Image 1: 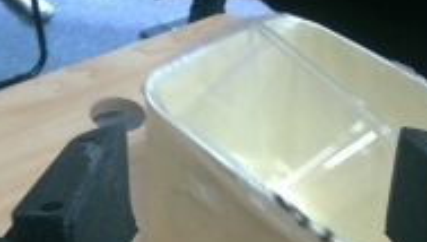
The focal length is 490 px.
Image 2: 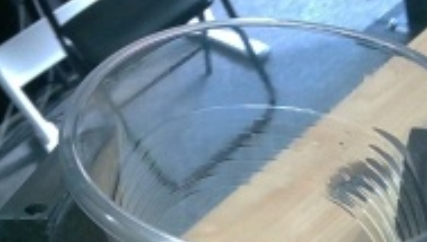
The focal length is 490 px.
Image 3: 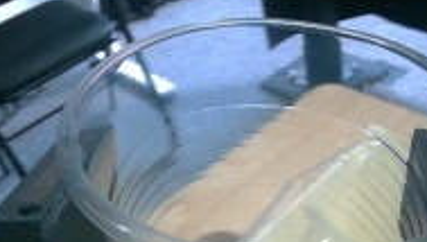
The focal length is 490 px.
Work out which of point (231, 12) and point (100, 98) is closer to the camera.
point (100, 98)
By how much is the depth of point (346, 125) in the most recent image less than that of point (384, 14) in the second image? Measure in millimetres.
1471 mm
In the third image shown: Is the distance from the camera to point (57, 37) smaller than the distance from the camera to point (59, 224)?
no
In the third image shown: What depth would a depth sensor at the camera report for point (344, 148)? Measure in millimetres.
128 mm
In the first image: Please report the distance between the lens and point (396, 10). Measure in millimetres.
1325 mm
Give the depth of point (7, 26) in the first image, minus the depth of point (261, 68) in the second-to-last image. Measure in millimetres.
1425 mm
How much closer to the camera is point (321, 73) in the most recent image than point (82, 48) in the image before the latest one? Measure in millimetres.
1080 mm
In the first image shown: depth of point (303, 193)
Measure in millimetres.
389 mm
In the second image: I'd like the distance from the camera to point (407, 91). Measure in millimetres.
101 mm
